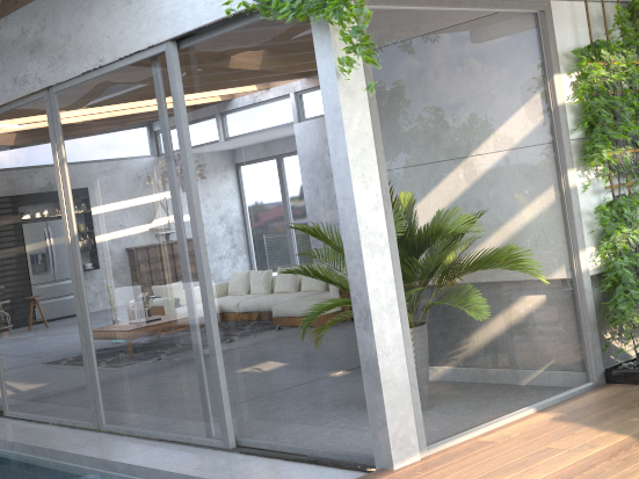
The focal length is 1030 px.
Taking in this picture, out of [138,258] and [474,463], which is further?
[138,258]

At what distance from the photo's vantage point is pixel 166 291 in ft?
23.8

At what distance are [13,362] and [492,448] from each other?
521 cm

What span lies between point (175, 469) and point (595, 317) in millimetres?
2944

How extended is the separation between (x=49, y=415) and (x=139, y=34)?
12.0 ft

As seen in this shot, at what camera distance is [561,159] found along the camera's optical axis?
686cm

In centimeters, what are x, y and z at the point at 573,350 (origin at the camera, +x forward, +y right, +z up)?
(681, 170, -75)

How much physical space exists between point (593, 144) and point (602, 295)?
3.55ft

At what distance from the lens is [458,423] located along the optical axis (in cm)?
608

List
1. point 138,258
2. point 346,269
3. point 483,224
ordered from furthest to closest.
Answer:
point 138,258 > point 483,224 > point 346,269

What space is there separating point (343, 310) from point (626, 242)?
2.27 m

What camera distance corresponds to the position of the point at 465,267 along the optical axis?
6205 millimetres

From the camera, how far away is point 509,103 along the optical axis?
657cm

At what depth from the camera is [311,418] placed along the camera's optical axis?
20.8 feet

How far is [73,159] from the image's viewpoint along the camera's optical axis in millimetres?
8071

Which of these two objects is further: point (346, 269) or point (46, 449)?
point (46, 449)

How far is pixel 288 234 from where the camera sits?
6.26 m

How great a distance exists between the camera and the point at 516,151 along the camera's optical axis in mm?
6580

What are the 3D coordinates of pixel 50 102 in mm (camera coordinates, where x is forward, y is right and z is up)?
(8251, -2116, 1083)

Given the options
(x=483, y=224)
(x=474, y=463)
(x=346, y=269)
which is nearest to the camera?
(x=474, y=463)

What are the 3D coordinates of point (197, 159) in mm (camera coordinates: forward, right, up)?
(6902, -806, 534)

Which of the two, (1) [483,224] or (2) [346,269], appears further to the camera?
(1) [483,224]

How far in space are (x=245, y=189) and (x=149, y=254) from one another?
1.20 meters
